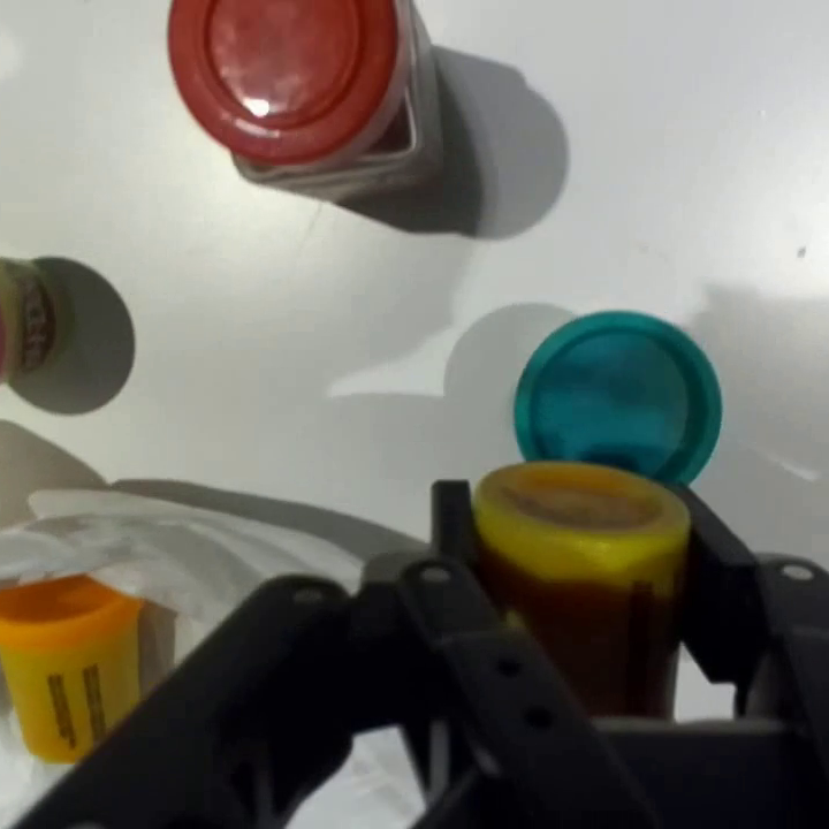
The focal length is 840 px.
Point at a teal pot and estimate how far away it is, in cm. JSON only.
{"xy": [618, 385], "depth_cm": 21.2}
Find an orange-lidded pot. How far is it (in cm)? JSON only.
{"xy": [67, 696], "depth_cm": 26.4}
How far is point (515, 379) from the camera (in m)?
0.27
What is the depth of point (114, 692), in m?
0.28
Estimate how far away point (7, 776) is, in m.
0.32
